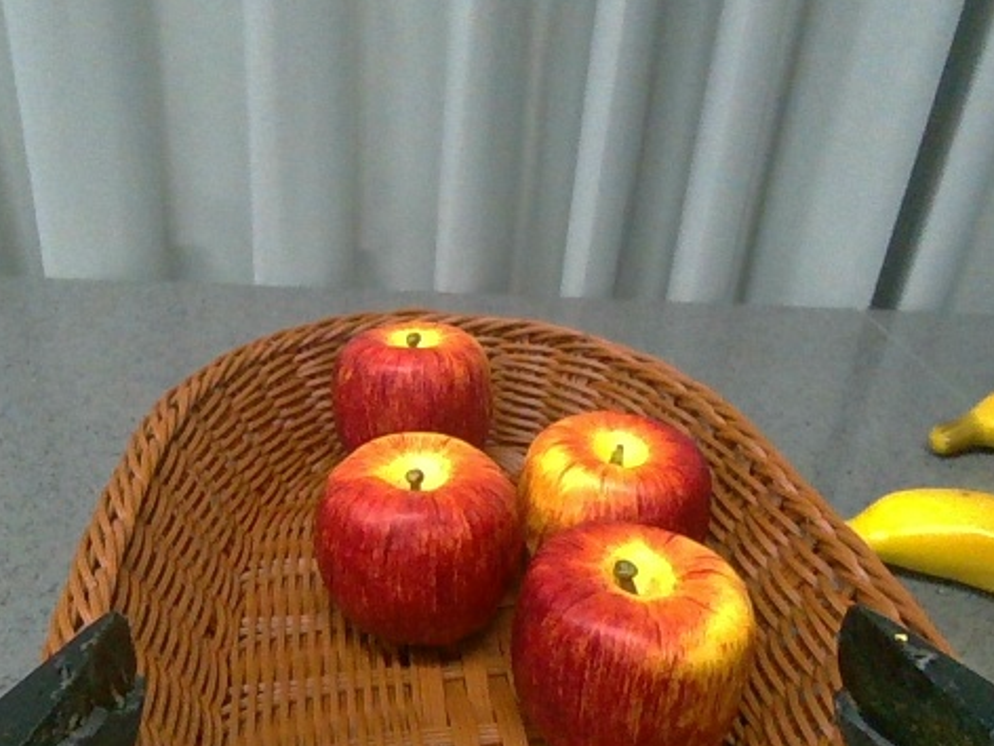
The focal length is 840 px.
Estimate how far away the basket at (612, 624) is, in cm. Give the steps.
Actual size ≈ 23.9 cm
Opposite edges: (51, 624), (931, 624)
Apparent size = 931 - 51 = 880 px
Distance from the camera = focal length * actual size / apparent size = 840 * 23.9 / 880 = 22.8 cm
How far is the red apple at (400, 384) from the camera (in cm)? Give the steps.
Actual size ≈ 6.6 cm
Opposite edges: (333, 386), (489, 383)
Apparent size = sqrt((489 - 333)^2 + (386 - 383)^2) = 156 px
Distance from the camera = focal length * actual size / apparent size = 840 * 6.6 / 156 = 35.5 cm
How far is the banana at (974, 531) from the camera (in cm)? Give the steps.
Actual size ≈ 3.9 cm
Opposite edges: (956, 580), (989, 493)
Apparent size = sqrt((989 - 956)^2 + (580 - 493)^2) = 93 px
Distance from the camera = focal length * actual size / apparent size = 840 * 3.9 / 93 = 35.2 cm
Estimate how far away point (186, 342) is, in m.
0.557
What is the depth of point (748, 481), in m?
0.309
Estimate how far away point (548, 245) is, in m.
0.661
